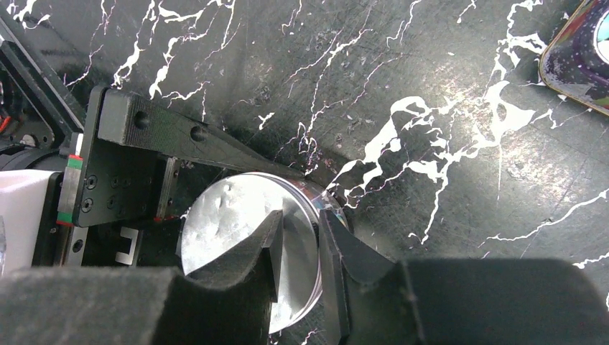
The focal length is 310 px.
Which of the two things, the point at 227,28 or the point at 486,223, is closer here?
the point at 486,223

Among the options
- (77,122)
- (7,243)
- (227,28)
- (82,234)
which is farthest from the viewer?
(77,122)

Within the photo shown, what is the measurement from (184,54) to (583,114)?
0.847 ft

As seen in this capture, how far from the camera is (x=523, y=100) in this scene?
166mm

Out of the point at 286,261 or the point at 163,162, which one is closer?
the point at 286,261

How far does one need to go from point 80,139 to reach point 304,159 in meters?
0.128

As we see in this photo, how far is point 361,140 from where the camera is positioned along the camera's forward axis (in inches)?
7.92

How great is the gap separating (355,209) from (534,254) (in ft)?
0.345

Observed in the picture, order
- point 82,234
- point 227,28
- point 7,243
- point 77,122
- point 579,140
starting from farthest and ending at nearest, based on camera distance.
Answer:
1. point 77,122
2. point 227,28
3. point 579,140
4. point 82,234
5. point 7,243

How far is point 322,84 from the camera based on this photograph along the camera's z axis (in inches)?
8.07

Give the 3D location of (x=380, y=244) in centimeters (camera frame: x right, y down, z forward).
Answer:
(5.0, 4.6, 20.6)

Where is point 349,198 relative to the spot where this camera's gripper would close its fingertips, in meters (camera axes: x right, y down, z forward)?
(0.032, -0.004, 0.060)

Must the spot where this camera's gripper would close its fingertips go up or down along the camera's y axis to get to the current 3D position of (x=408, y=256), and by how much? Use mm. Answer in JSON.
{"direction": "down", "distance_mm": 33}

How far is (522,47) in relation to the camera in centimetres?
16.3

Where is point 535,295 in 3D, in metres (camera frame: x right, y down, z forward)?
(0.023, 0.012, 0.031)

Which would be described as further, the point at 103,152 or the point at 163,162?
the point at 163,162

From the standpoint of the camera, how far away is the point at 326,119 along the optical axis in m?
0.208

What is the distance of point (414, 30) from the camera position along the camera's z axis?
0.181m

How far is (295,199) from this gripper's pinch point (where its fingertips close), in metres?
0.008

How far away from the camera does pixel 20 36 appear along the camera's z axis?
0.310 m

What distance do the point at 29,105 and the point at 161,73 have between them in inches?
6.86

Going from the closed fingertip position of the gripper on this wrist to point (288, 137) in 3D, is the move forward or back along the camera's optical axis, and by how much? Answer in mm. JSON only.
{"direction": "forward", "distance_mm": 70}

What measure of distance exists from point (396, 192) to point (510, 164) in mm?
65

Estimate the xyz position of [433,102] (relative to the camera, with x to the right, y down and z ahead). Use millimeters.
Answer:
(76, -43, 182)

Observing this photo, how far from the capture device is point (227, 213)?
0.163 m

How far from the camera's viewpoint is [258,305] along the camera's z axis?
96mm

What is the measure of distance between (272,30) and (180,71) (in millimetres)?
84
